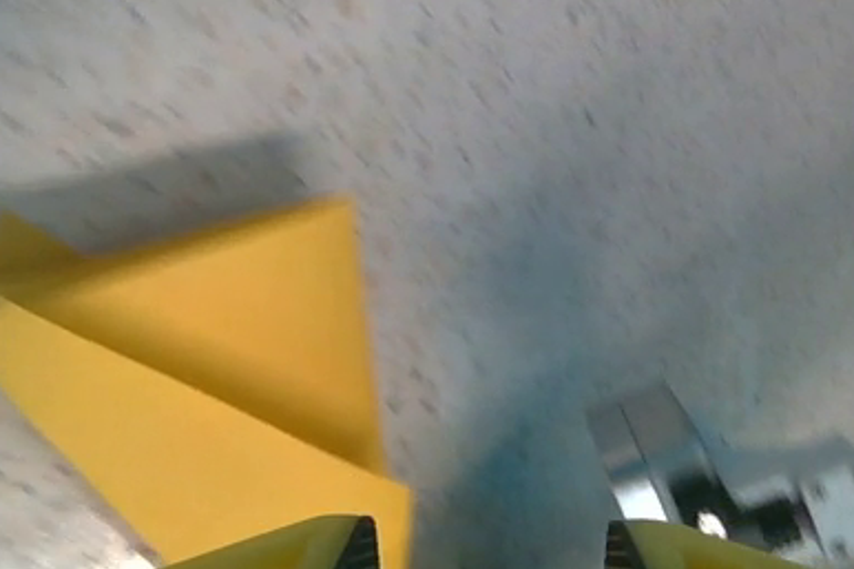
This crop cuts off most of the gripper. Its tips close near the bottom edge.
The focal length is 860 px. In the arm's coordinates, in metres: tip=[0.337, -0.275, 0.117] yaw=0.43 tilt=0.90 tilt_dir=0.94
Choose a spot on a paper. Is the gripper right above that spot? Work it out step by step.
Paper: at (217, 353)
Going straight down, the gripper lands at: (134, 407)
Error right in the image ≈ 0.016 m
Error up in the image ≈ 0.007 m
Image right, in the arm's axes = (cos(yaw), sin(yaw)) = (cos(0.43), sin(0.43)) = (0.909, 0.417)
Image up, in the arm's axes = (-sin(yaw), cos(yaw)) = (-0.417, 0.909)
Move = error right × image right + error up × image up = 0.016 × (0.909, 0.417) + 0.007 × (-0.417, 0.909) = (0.012, 0.013) m
Target = tip + move = (0.337, -0.275) + (0.012, 0.013) = (0.349, -0.262) m
Length of the move = √(0.012² + 0.013²) = 0.018 m
Lined up (within 0.02 m)? 0.018 < 0.02, so yes
